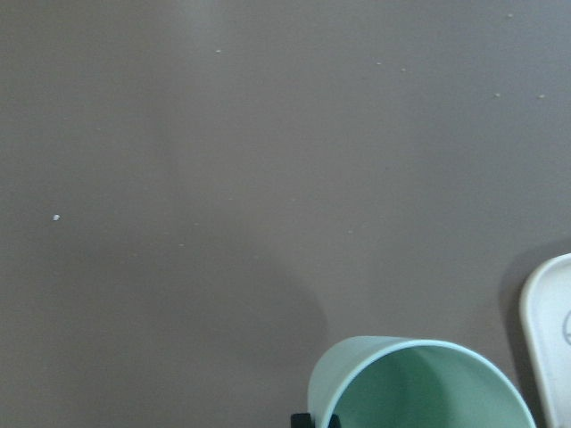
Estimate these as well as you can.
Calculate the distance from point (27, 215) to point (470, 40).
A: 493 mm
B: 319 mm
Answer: B
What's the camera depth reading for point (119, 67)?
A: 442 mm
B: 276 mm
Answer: B
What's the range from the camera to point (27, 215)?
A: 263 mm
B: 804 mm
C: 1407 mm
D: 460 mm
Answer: A
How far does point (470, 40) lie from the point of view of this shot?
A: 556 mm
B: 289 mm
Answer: B
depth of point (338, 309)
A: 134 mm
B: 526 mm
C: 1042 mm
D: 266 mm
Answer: D
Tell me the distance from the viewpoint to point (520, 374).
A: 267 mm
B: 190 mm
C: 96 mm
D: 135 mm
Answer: A
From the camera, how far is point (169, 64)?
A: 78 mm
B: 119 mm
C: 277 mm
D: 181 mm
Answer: C
